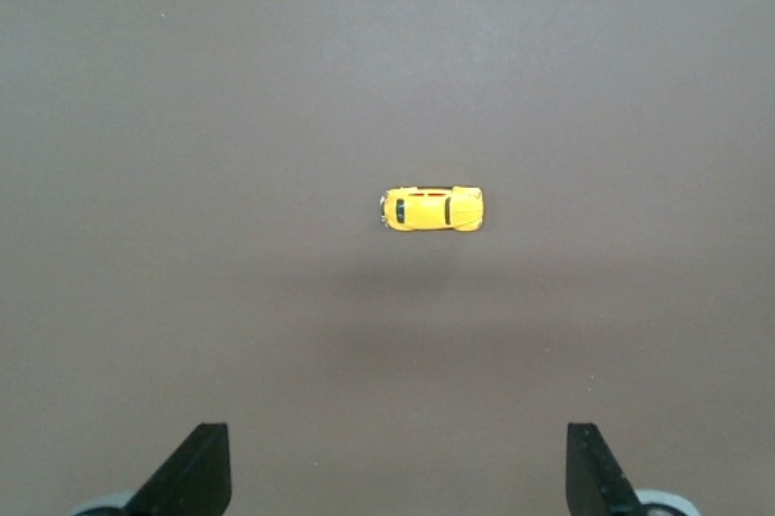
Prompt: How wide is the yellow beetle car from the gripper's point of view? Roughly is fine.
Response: 46 millimetres or so.

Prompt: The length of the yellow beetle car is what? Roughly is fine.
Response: I'd put the yellow beetle car at 109 millimetres.

